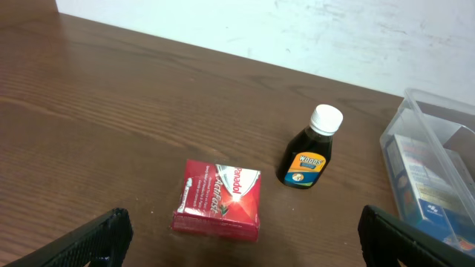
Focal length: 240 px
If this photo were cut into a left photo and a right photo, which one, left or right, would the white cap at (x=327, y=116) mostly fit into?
right
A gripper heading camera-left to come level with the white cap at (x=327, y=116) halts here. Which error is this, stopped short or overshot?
overshot
